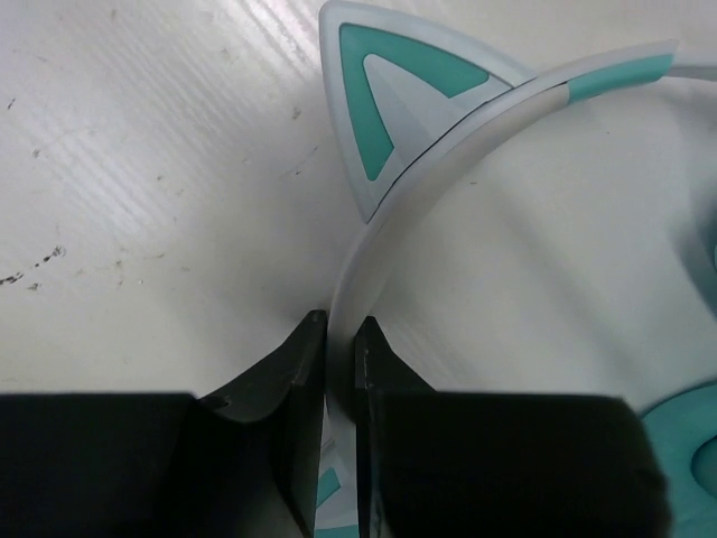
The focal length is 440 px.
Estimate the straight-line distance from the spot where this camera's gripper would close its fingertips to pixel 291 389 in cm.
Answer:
6.7

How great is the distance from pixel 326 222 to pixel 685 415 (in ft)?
0.51

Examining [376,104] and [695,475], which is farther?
[695,475]

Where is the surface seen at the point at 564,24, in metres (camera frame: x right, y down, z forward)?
(0.059, -0.071, 0.124)

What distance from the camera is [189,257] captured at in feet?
0.45

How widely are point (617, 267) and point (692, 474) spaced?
0.09m

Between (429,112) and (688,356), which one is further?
(688,356)

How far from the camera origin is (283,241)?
0.14 meters

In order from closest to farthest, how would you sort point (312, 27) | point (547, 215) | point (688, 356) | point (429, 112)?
point (429, 112) → point (312, 27) → point (547, 215) → point (688, 356)

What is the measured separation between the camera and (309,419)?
100 mm

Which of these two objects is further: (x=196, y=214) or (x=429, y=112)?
(x=196, y=214)

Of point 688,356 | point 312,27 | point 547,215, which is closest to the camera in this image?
point 312,27

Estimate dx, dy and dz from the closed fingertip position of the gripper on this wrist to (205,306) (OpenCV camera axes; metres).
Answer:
(-0.044, -0.006, -0.006)

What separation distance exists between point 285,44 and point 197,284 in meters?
0.08

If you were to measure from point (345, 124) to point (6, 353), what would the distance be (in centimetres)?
13.5

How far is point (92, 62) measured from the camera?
0.12 metres

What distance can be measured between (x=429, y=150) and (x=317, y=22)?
0.05m

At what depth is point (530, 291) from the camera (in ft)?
0.50

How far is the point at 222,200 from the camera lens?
0.13 metres

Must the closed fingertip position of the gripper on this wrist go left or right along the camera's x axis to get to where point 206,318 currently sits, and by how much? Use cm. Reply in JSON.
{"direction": "left", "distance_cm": 4.4}

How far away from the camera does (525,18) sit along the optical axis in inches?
4.85

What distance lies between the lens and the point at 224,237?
137mm

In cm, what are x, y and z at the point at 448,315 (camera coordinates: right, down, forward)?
(3.1, 1.5, 15.2)

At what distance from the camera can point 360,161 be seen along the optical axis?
10.3 centimetres

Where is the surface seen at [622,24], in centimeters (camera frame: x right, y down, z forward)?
(7.6, -7.2, 12.6)

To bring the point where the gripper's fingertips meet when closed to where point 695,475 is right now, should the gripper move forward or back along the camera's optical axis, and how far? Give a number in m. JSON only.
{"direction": "forward", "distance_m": 0.020}

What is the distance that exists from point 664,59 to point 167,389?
0.17m
